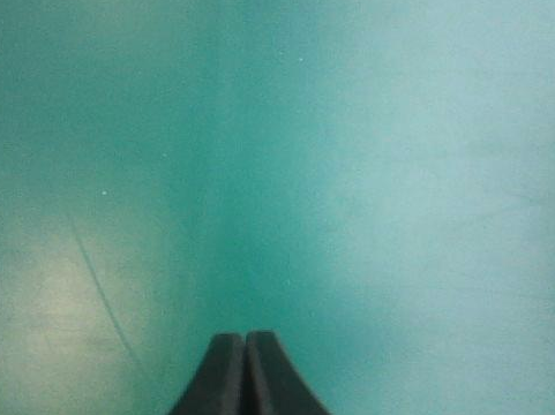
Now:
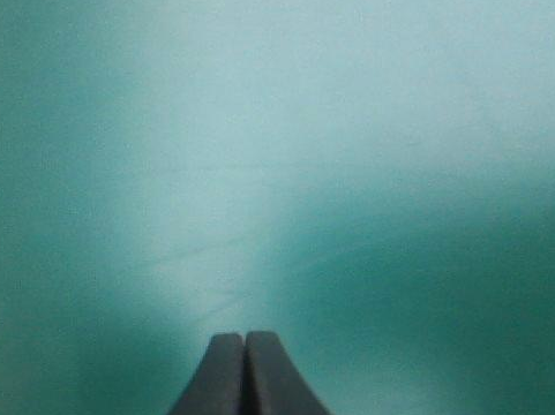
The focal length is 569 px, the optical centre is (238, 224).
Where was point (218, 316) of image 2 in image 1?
[523, 228]
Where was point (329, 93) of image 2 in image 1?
out of view
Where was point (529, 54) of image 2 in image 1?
out of view
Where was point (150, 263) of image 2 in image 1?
[467, 164]
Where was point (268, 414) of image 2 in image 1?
on the gripper
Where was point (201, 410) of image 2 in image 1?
on the gripper
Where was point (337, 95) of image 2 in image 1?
out of view
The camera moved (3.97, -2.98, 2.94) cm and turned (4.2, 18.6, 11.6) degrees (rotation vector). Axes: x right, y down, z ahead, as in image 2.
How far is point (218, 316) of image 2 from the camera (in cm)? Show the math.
Same point in image 1: (523, 228)
Lens distortion: small
With the camera's turn undone = (523, 228) rotated by (-4.2, -18.6, -11.6) degrees = (319, 233)
Shift in x = 319 − 218 = 101 px
Pixels from centre = 319 − 238 = 81 px
Depth = (focal length × move right − pixels from centre × move ahead) ÷ shift = (569 × 3.97 − 81 × 2.94) ÷ 101 = (2258.93 − 238.14) ÷ 101 = 2020.79 ÷ 101 = 20.0 cm
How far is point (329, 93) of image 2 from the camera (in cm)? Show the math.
Same point in image 1: out of view, so can't triangulate
Estimated depth ≈ 22.6 cm
